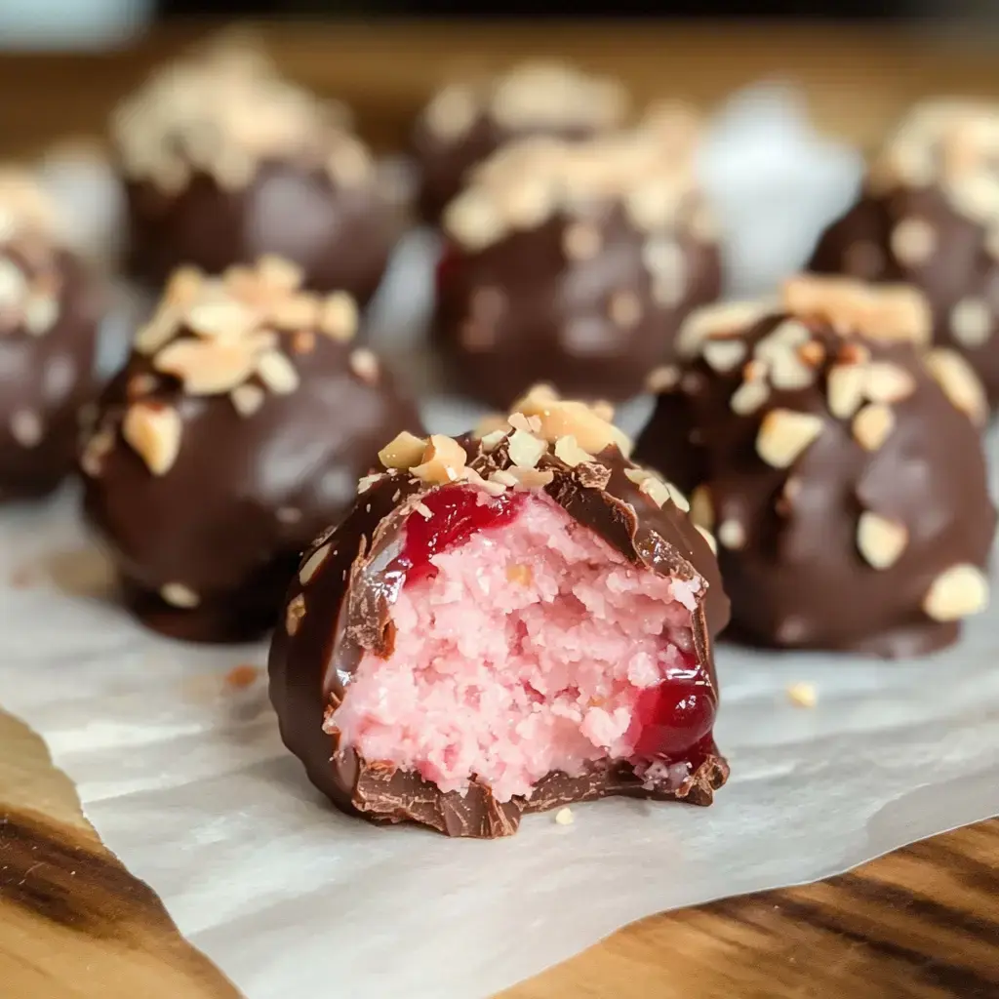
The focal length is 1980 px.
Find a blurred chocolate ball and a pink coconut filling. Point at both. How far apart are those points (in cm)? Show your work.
Blurred chocolate ball: at (234, 446), depth ≈ 17.9 cm
Pink coconut filling: at (529, 659), depth ≈ 15.7 cm
Gap across the image ≈ 3.2 cm
Depth gap = 17.9 - 15.7 = 2.2 cm
Total distance = √(gap across the image² + depth gap²) = √(3.2² + 2.2²) = 3.9 cm
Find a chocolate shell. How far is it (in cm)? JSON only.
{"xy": [366, 623], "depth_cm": 15.0}
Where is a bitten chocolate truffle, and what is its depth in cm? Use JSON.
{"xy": [505, 633], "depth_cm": 15.6}
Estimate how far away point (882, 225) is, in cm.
22.1
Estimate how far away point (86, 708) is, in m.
0.173
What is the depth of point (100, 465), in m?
0.184
